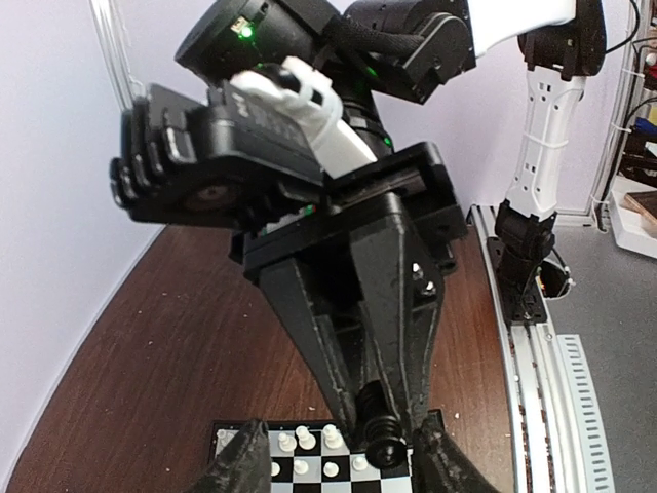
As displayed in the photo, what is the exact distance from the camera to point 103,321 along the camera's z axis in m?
0.548

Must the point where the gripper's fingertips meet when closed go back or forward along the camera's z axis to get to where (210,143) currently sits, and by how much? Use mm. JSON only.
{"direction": "back", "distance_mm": 34}

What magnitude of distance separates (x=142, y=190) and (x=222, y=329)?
49.2cm

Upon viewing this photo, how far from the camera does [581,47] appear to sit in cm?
24.8

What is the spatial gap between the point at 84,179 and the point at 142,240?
217 mm

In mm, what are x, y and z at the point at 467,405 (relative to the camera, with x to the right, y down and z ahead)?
(161, 184, 383)

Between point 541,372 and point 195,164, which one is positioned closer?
point 195,164

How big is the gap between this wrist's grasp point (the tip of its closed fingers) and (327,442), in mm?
298

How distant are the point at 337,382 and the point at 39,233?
623 mm

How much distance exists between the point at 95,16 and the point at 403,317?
842 millimetres

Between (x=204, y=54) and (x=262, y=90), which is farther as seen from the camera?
(x=204, y=54)

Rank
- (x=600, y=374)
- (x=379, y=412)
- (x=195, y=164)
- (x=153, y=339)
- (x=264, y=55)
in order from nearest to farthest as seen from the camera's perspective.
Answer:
1. (x=195, y=164)
2. (x=379, y=412)
3. (x=264, y=55)
4. (x=600, y=374)
5. (x=153, y=339)

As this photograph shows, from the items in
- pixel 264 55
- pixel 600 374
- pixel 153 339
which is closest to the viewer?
pixel 264 55

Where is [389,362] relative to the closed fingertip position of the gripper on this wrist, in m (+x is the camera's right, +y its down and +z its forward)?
(0.016, -0.018, 0.017)

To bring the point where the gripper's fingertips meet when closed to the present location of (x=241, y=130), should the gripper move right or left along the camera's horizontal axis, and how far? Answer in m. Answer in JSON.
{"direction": "left", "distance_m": 0.020}

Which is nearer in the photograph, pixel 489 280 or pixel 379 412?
pixel 379 412

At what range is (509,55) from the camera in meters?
0.481

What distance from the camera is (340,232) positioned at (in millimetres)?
122

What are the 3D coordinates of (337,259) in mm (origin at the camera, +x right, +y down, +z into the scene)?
(0, 1, 137)

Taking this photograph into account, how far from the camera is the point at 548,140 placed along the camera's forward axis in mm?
341

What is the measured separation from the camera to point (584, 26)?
0.229m

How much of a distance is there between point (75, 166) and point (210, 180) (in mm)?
679

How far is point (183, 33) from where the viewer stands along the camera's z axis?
0.539 metres

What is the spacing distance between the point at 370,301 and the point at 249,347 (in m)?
0.415

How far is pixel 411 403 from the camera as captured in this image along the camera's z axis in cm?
10.9

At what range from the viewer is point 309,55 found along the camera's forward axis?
14.9cm

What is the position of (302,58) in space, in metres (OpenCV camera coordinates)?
(-0.017, -0.095, 0.146)
